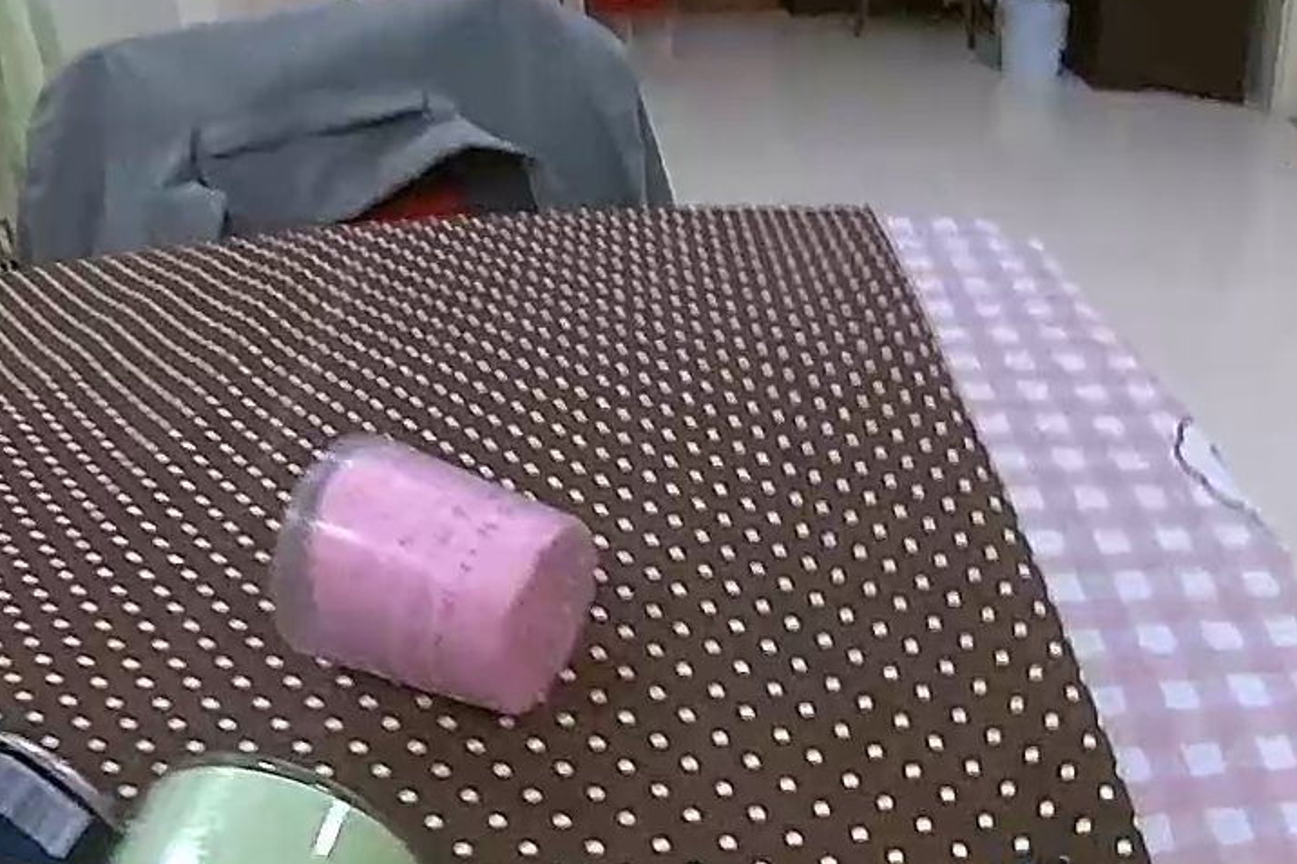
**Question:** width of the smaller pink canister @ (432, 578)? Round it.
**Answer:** 6 cm

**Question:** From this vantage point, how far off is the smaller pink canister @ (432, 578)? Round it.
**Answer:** 28 cm

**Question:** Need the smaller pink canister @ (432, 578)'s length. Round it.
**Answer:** 8 cm

